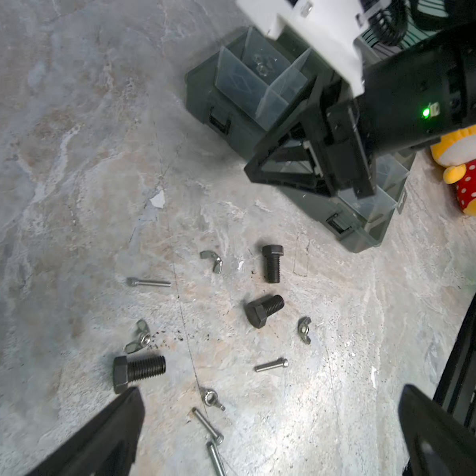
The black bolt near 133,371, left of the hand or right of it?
Left.
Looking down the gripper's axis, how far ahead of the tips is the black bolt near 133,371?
93 mm more.
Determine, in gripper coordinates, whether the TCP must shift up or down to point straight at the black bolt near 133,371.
The gripper should go down.
